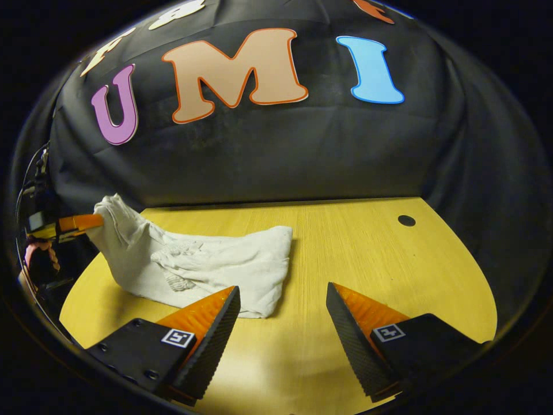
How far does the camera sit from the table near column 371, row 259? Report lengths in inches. About 13.7in
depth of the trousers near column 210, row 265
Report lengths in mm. About 316mm
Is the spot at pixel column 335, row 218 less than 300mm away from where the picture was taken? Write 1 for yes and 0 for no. 0
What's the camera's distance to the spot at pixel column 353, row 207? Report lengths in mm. About 535mm
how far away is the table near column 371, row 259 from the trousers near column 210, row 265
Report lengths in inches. About 13.1in
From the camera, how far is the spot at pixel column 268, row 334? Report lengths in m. About 0.234m
